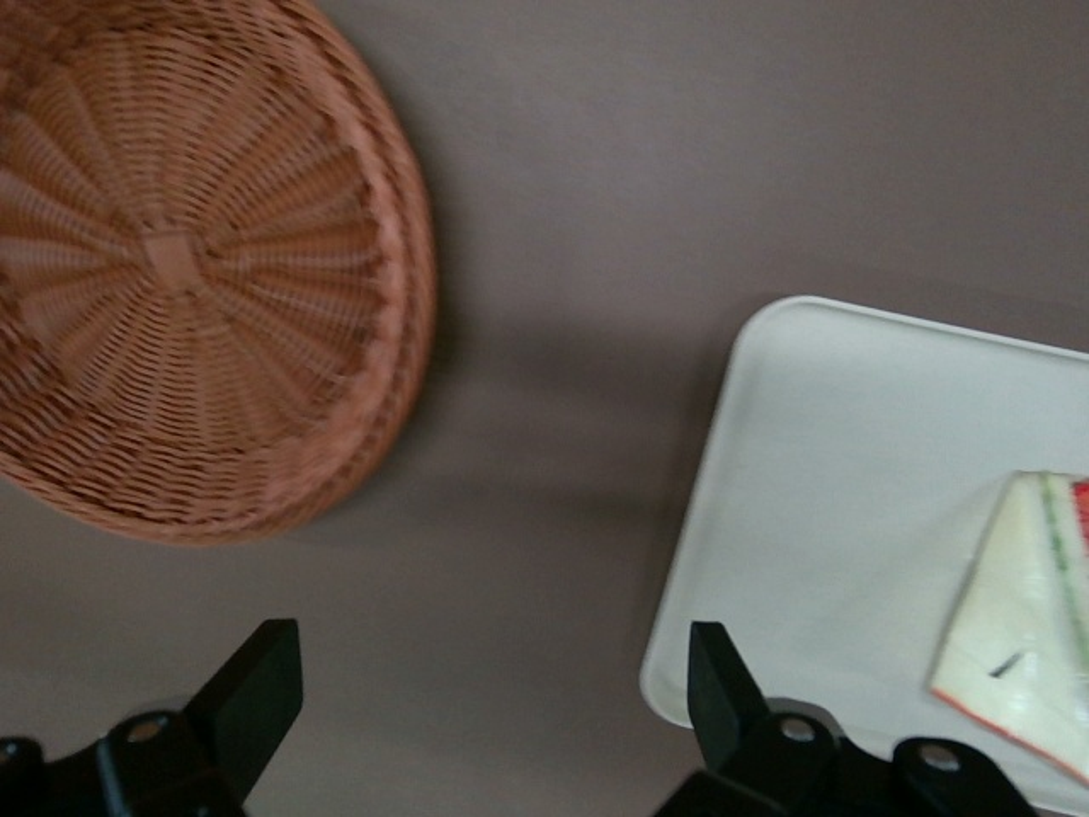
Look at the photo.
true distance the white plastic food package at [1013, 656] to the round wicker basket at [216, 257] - 489 mm.
